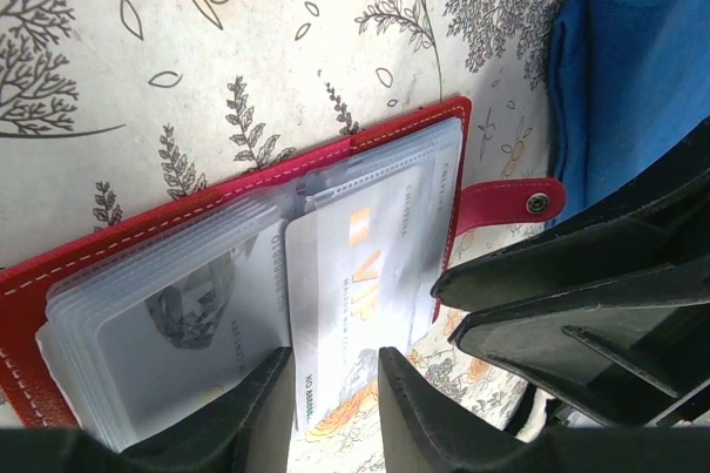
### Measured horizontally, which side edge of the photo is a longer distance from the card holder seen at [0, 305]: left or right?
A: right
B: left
A: right

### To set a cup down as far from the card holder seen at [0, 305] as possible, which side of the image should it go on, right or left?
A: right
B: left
A: right

